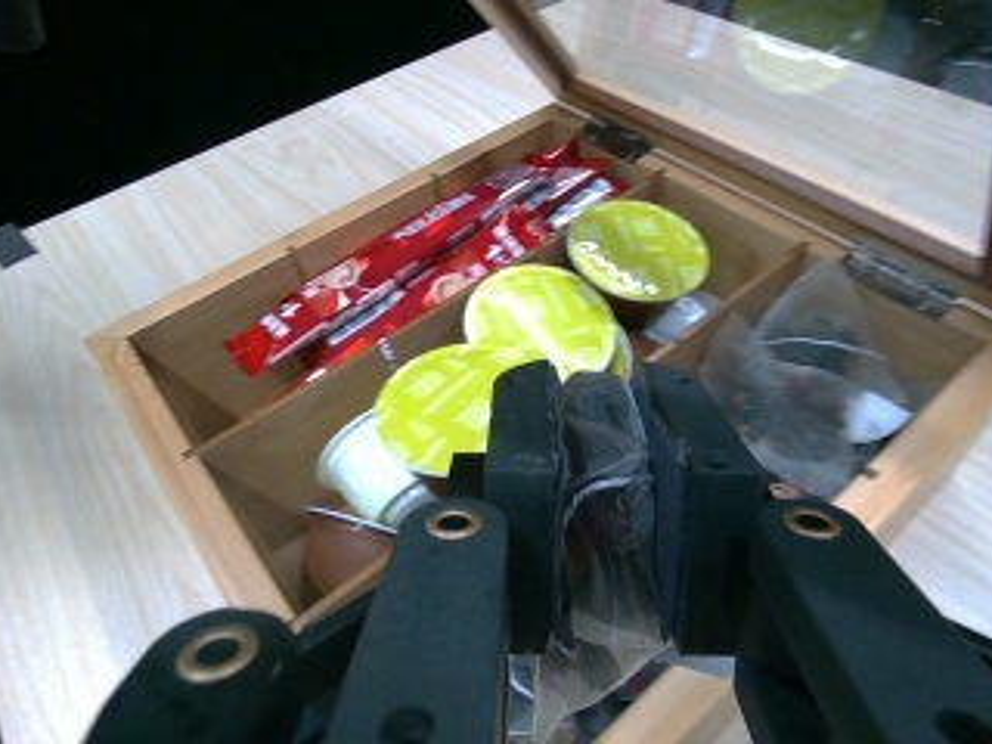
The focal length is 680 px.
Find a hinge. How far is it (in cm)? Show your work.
Position in the image: (897, 280)
Endpoints: (848, 255), (947, 306)
Span in the image = sqrt((947 - 848)^2 + (306 - 255)^2) = 111 px
True span ≈ 3.6 cm
Depth = focal length * true span / span in the image = 680 * 3.6 / 111 = 22.1 cm
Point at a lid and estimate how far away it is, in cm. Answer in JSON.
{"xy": [801, 94], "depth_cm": 20.3}
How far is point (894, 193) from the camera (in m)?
0.208
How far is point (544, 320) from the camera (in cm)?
23.6
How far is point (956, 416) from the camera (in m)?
0.190
